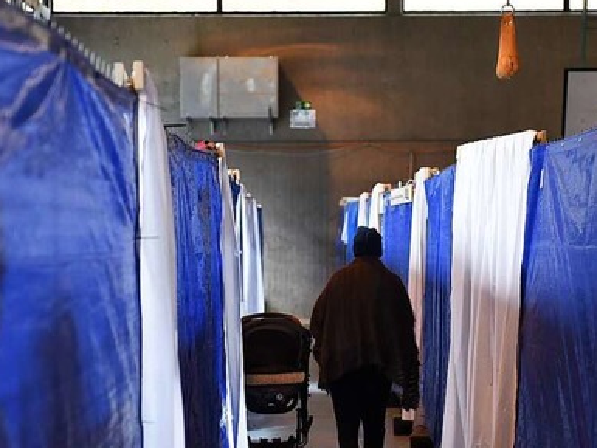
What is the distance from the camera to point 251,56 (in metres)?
18.4

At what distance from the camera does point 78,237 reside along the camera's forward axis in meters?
2.74

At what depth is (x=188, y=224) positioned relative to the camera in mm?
4894

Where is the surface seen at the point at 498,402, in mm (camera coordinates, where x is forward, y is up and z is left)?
(5523, -860, -965)

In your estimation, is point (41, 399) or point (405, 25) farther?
point (405, 25)

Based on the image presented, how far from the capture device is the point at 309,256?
18.7 meters

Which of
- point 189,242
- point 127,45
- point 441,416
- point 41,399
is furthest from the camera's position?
point 127,45

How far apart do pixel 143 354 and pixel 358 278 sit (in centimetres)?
368

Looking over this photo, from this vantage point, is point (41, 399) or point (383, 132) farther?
point (383, 132)

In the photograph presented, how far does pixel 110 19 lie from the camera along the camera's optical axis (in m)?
18.5

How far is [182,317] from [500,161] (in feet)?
6.29

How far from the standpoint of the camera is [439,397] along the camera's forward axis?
7975 mm

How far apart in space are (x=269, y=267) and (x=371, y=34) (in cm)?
409

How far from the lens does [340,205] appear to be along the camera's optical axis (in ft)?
61.1

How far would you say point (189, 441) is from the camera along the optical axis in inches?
186

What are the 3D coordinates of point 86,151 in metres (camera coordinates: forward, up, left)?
(2.88, 0.18, 0.53)

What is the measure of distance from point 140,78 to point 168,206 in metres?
0.42

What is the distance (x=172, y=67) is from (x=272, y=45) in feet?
5.32

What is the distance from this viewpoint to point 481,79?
1870cm

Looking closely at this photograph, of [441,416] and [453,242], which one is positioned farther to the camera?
[441,416]

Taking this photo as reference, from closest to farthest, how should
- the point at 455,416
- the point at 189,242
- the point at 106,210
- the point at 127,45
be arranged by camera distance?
the point at 106,210 < the point at 189,242 < the point at 455,416 < the point at 127,45

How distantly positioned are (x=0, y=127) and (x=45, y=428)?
0.68m

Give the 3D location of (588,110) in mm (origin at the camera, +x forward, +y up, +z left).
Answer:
(18683, 1835, -4703)
